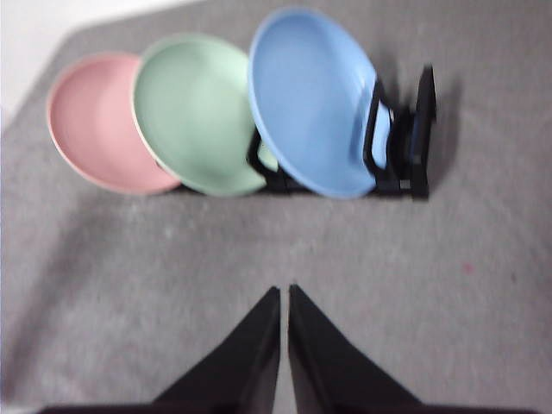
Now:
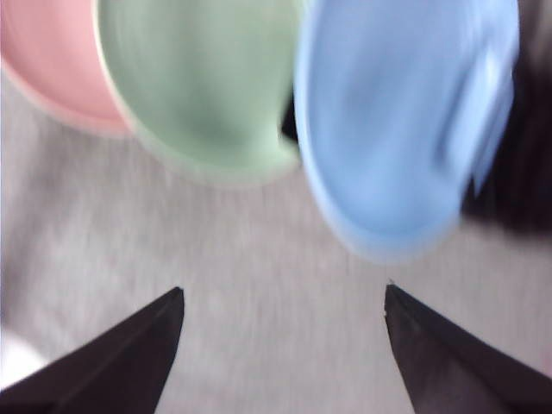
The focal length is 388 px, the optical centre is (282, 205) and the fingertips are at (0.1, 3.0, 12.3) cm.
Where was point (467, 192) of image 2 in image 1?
[379, 172]
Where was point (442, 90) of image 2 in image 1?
[346, 122]
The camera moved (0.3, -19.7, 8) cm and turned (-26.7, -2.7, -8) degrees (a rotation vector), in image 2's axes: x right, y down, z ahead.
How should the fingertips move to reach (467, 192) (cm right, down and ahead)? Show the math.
Match in image 1: (379, 172)
Lens distortion: small
Corrected for the turn = (379, 172) rotated by (26.7, 2.7, 8) degrees = (435, -15)
Shift in y = -15 - 192 = -207 px
Pixels from centre = -15 - 205 = -220 px
Depth = (focal length * move down - pixels from centre * move ahead) / shift = (388 * (-19.7) - (-220) * 8) / (-207) = (-7643.6 - (-1760)) / (-207) = -5883.6 / (-207) = 28.4 cm
Right of the camera ~ 13.4 cm
Down from the camera ~ -0.9 cm
From the fingertips = (right, down, depth) - fingertips = (13.4, -0.9, 28.4) - (0.1, 3.0, 12.3) = (13.3, -3.9, 16.1) cm
Between the fingers? no
